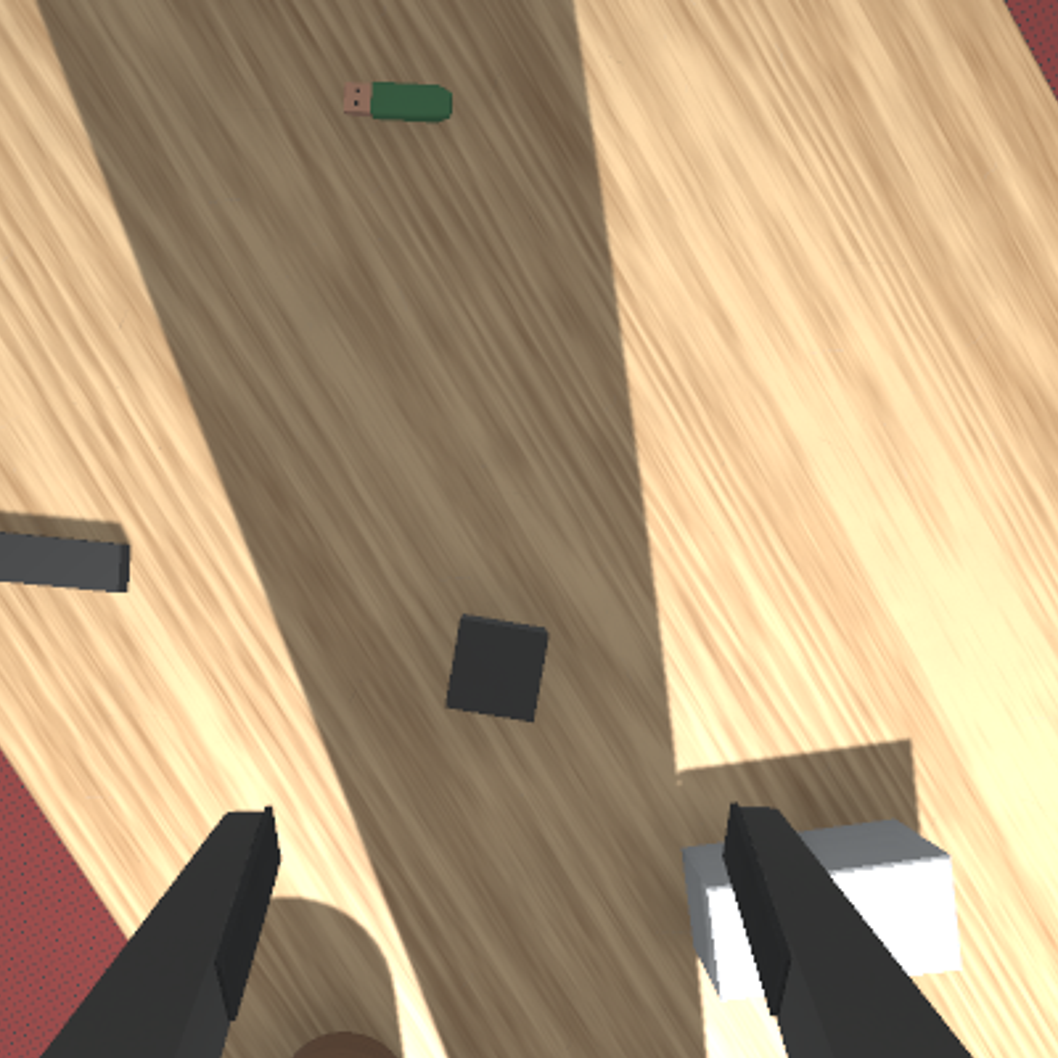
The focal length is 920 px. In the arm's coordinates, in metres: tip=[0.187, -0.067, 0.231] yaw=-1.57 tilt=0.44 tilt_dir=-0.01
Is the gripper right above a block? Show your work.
Block: pixel (498, 667)
Going straight down, the gripper lands at: (496, 653)
Error right in the image: about 0.001 m
Error up in the image: about -0.006 m
Image right, in the arm's axes = (cos(yaw), sin(yaw)) = (cos(-1.57), sin(-1.57)) = (0.001, -1.000)
Image up, in the arm's axes = (-sin(yaw), cos(yaw)) = (1.000, 0.001)
Move = error right * image right + error up * image up = 0.001 * (0.001, -1.000) + (-0.006) * (1.000, 0.001) = (-0.006, -0.001) m
Target = tip + move = (0.187, -0.067) + (-0.006, -0.001) = (0.181, -0.068) m
Length of the move = sqrt((-0.006)^2 + (-0.001)^2) = 0.006 m
Lined up (within 0.02 m)? 0.006 < 0.02, so yes
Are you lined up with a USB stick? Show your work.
USB stick: pixel (398, 101)
Going straight down, the gripper lands at: (496, 653)
Error right in the image: about -0.040 m
Error up in the image: about 0.239 m
Image right, in the arm's axes = (cos(yaw), sin(yaw)) = (cos(-1.57), sin(-1.57)) = (0.001, -1.000)
Image up, in the arm's axes = (-sin(yaw), cos(yaw)) = (1.000, 0.001)
Move = error right * image right + error up * image up = -0.040 * (0.001, -1.000) + 0.239 * (1.000, 0.001) = (0.239, 0.040) m
Target = tip + move = (0.187, -0.067) + (0.239, 0.040) = (0.426, -0.027) m
Length of the move = sqrt(0.239^2 + 0.040^2) = 0.242 m
Lined up (within 0.02 m)? 0.242 >= 0.02, so no
